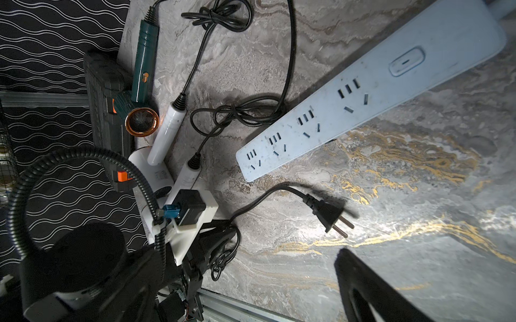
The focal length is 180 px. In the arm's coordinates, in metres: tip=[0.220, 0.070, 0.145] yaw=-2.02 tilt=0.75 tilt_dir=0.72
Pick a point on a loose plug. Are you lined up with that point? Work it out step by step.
Loose plug: at (329, 216)
Going straight down, the gripper lands at: (333, 187)
Error right in the picture ~ 0.001 m
Error up in the picture ~ -0.027 m
Picture right, in the arm's axes = (cos(yaw), sin(yaw)) = (cos(-2.02), sin(-2.02)) = (-0.434, -0.901)
Picture up, in the arm's axes = (-sin(yaw), cos(yaw)) = (0.901, -0.434)
Move = error right * picture right + error up * picture up = 0.001 * (-0.434, -0.901) + (-0.027) * (0.901, -0.434) = (-0.025, 0.011) m
New position = tip + move = (0.220, 0.070) + (-0.025, 0.011) = (0.195, 0.081) m
Length of the move = sqrt((-0.025)**2 + 0.011**2) = 0.027 m
Lined up (within 0.02 m)? 0.027 >= 0.02, so no
